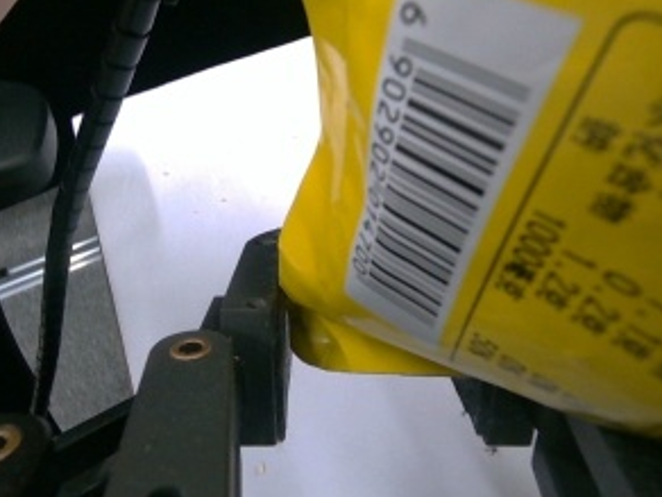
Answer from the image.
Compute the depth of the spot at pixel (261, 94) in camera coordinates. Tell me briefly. Roughly 32.4 centimeters from the viewpoint.
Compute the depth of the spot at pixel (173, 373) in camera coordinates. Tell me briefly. Roughly 6.6 centimeters from the viewpoint.
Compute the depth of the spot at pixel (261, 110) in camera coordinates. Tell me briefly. Roughly 31.2 centimeters from the viewpoint.
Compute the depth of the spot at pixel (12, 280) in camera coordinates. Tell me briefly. Roughly 111.8 centimeters from the viewpoint.
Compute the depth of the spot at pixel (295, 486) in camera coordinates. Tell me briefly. Roughly 17.1 centimeters from the viewpoint.
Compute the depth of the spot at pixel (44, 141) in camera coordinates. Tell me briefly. Roughly 22.1 centimeters from the viewpoint.
